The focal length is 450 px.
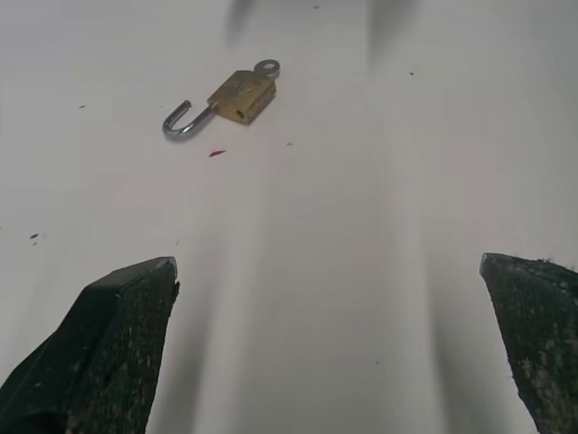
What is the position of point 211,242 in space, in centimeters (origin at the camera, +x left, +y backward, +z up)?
(2.8, -16.5, -0.9)

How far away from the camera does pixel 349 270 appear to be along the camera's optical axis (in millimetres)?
151

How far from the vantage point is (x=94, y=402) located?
2.46 inches

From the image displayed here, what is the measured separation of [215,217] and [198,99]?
69mm

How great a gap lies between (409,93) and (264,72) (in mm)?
69

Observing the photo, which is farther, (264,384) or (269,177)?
(269,177)

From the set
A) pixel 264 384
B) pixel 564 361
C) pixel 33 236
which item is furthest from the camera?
pixel 33 236

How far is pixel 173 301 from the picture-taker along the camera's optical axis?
10.3 centimetres

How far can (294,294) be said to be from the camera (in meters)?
0.15

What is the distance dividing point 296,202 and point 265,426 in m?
0.08

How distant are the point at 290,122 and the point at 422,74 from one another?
6.4cm

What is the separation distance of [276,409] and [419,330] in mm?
49

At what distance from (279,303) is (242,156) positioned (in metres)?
0.07

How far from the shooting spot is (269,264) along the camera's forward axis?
15.7cm

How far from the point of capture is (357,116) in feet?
0.63

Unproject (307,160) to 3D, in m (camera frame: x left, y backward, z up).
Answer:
(-0.007, -0.182, 0.023)

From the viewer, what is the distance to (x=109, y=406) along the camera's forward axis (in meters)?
0.07

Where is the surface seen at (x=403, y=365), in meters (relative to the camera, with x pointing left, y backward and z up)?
(-0.034, -0.131, -0.044)

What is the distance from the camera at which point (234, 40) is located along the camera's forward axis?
233 millimetres

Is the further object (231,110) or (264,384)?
(231,110)

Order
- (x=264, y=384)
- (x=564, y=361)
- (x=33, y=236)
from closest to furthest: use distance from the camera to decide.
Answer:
(x=564, y=361) < (x=264, y=384) < (x=33, y=236)

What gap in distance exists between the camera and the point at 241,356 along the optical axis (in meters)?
0.14

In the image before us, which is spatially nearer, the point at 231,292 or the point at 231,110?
the point at 231,292
